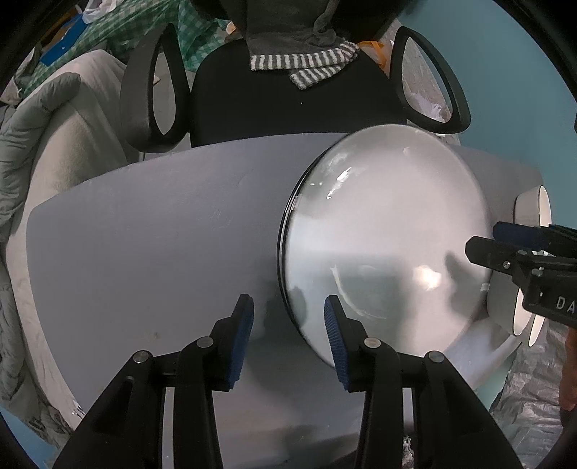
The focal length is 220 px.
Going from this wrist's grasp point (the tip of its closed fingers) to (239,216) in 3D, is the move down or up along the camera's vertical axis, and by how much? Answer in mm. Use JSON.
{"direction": "up", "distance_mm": 54}

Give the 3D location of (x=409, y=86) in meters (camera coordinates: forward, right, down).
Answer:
(0.595, 0.478, -0.617)

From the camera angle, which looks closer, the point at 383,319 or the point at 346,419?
the point at 383,319

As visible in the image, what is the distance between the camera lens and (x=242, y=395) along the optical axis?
0.156m

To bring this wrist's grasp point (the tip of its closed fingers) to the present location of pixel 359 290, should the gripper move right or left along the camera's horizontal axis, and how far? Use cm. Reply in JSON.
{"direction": "right", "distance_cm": 4.7}

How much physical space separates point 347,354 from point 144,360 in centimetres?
7.7

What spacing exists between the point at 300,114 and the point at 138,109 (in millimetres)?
290

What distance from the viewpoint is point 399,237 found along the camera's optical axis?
0.442 ft

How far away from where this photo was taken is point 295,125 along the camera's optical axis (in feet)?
1.215

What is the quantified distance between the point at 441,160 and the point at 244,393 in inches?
9.41

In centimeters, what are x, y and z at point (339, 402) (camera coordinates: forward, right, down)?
(16.9, 5.1, 15.4)

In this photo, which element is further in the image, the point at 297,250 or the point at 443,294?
the point at 443,294

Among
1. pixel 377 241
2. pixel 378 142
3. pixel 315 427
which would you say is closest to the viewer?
pixel 378 142

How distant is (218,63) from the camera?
0.333m

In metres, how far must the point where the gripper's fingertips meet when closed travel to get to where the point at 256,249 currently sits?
0.044

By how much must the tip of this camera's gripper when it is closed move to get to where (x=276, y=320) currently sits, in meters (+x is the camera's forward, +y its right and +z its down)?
(0.026, -0.008, 0.022)

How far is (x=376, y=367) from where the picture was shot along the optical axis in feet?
0.206

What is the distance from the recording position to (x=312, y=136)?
15.4 centimetres

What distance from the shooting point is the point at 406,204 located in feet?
0.432

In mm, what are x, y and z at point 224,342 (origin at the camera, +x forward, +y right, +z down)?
(78, -25, 39)

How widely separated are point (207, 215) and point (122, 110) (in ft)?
0.741

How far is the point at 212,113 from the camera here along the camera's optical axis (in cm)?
34.1

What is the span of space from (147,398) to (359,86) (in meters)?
0.553

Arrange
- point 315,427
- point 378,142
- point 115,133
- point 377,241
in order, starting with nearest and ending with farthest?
point 378,142, point 377,241, point 315,427, point 115,133

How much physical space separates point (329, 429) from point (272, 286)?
177mm

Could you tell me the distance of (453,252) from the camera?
13.6 centimetres

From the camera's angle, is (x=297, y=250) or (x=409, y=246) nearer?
(x=297, y=250)
